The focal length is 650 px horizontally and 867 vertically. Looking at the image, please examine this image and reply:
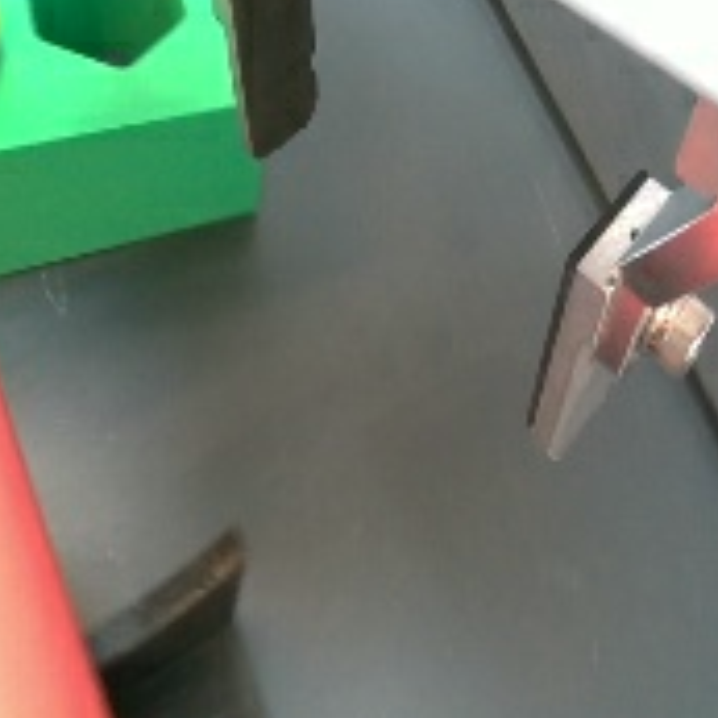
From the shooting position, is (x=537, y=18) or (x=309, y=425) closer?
(x=309, y=425)

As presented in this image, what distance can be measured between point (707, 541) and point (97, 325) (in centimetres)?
24.6

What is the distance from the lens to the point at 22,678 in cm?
10.9

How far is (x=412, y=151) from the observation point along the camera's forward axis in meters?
0.291

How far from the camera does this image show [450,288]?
0.272 metres

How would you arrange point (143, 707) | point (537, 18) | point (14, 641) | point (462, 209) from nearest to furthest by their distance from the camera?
point (14, 641) < point (143, 707) < point (462, 209) < point (537, 18)

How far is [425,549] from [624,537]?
8.4cm

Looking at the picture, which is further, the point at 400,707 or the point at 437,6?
the point at 437,6

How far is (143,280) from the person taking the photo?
0.241 meters

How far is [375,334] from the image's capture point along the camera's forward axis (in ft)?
0.840

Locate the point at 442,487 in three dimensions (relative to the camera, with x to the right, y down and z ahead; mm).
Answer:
(31, 36, 241)

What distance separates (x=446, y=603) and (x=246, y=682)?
0.237ft

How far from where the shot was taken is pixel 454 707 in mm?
216

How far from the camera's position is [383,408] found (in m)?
0.247

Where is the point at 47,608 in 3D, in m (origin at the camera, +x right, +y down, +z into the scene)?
(-0.055, 0.033, 0.116)

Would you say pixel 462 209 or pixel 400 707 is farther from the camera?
pixel 462 209

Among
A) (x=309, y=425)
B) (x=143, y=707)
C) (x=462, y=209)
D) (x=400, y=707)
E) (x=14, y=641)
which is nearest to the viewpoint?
(x=14, y=641)

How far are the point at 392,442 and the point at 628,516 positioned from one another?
0.326ft

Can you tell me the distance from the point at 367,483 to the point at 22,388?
120mm

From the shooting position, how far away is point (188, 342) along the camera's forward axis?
0.779 ft

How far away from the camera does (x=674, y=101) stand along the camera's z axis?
0.932ft

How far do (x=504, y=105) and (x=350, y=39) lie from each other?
78 mm

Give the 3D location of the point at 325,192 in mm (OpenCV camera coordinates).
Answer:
(-14, -52, 273)
